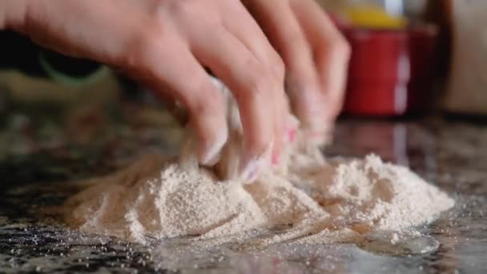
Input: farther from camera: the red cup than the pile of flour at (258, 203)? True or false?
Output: True.
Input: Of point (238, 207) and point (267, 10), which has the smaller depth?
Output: Point (238, 207).
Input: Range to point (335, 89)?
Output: About 65.3 cm.
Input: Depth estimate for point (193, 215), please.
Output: About 52.1 cm.
